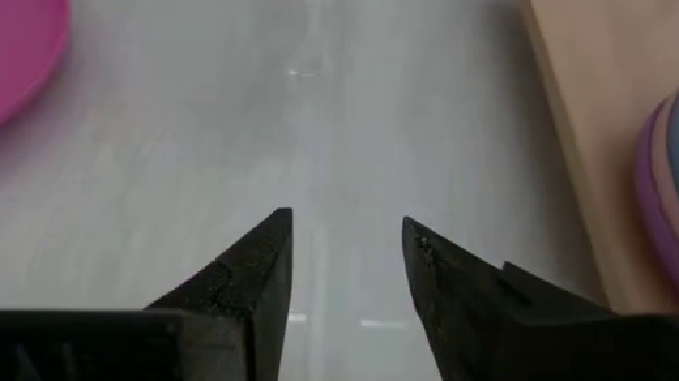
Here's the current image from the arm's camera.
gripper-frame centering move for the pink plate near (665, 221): Right by 175 millimeters, down by 53 millimeters.
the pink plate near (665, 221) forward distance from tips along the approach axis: 92 millimeters.
